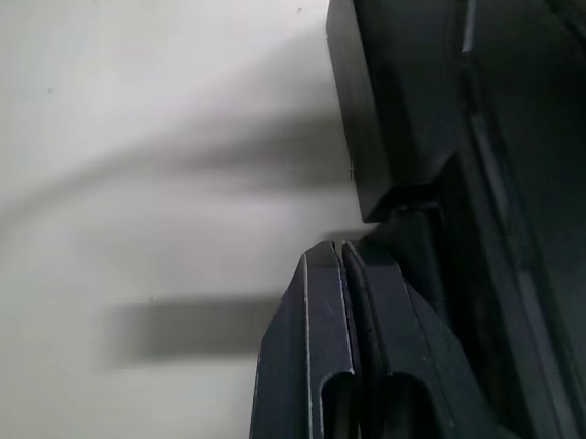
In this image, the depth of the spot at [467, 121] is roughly 3.3 inches.
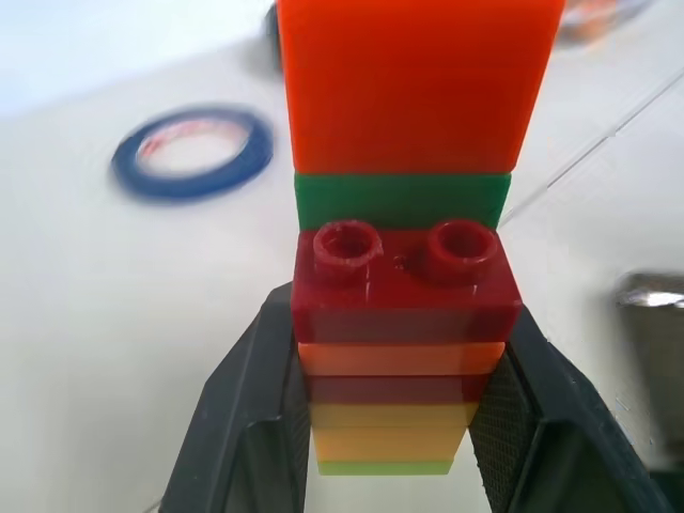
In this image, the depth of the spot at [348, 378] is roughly 2.8 inches.
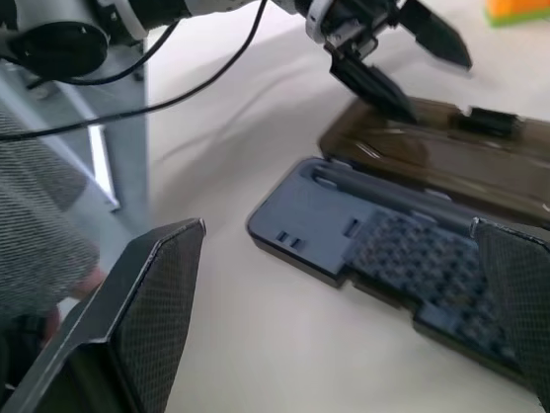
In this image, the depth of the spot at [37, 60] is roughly 10.5 inches.
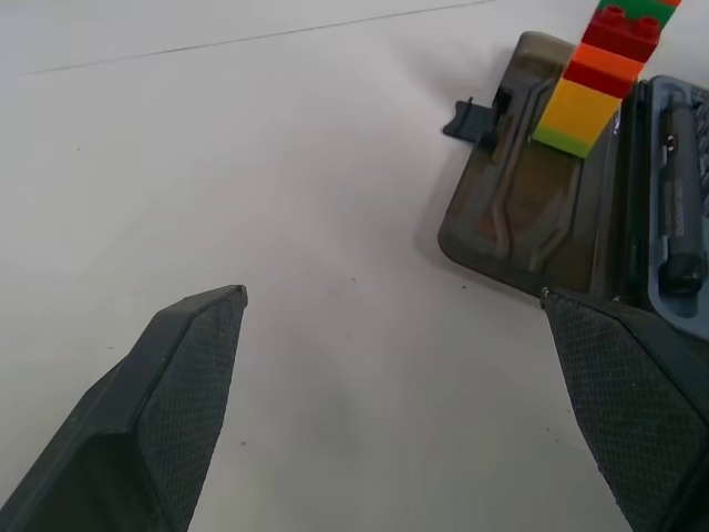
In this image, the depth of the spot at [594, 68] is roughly 8.4 inches.
